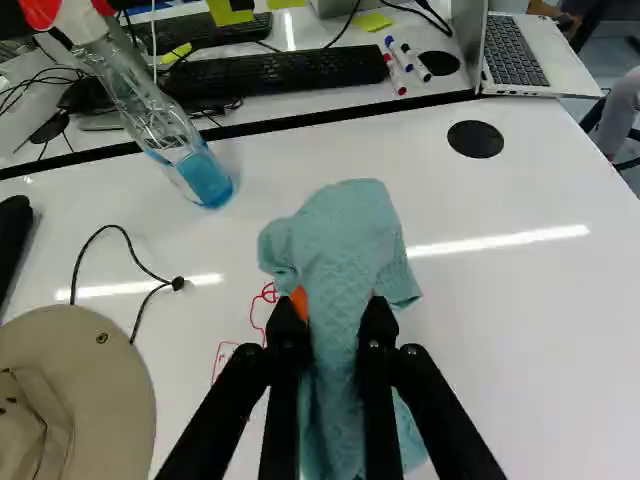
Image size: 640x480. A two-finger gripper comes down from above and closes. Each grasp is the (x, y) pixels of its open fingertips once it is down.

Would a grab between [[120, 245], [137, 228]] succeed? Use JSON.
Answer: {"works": false, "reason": "off_balance"}

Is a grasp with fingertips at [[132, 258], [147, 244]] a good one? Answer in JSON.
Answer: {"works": true}

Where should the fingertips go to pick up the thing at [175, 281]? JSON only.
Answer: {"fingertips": [[134, 268], [153, 251]]}

